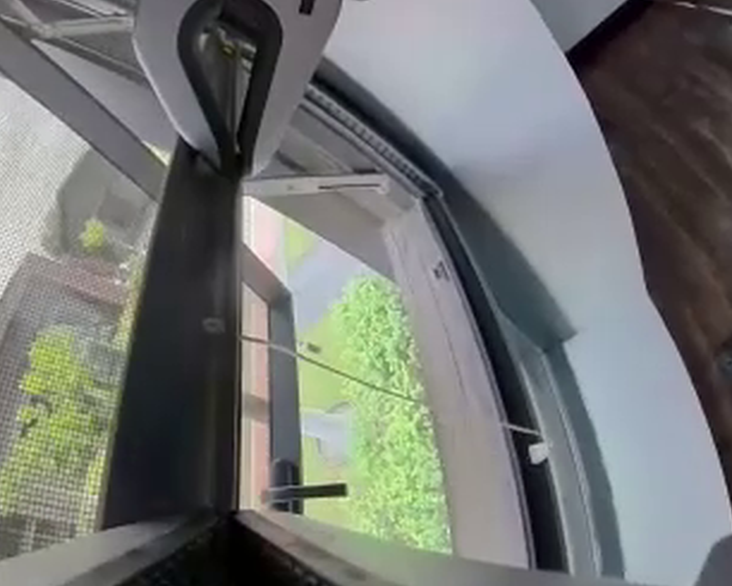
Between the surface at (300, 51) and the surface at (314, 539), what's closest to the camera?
The surface at (314, 539).
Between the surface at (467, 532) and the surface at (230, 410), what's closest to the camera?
The surface at (230, 410).
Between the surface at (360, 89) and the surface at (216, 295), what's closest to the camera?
The surface at (216, 295).
